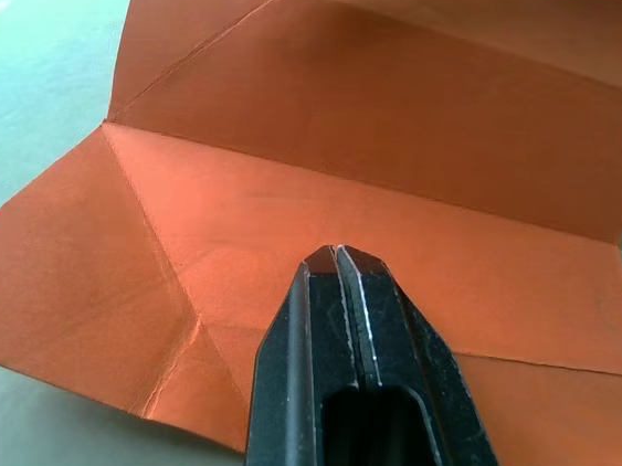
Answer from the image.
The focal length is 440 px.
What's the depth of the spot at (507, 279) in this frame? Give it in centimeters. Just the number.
10.9
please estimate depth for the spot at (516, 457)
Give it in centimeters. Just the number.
8.4
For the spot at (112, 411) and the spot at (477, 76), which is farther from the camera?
spot at (477, 76)
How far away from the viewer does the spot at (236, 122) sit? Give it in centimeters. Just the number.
12.2
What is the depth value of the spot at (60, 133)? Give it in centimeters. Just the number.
12.2
